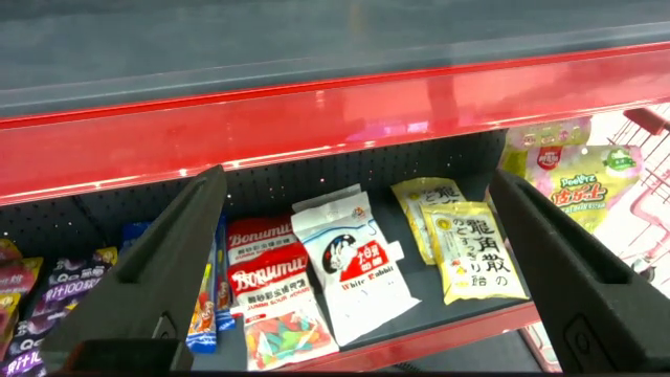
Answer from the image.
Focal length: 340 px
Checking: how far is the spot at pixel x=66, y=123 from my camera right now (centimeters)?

16.2

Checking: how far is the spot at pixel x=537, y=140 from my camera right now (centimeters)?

53.7

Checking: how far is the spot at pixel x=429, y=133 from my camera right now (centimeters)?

20.5

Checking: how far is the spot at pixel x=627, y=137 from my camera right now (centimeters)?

58.9

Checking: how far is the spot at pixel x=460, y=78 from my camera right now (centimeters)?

19.6

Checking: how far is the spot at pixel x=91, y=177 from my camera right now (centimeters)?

17.3

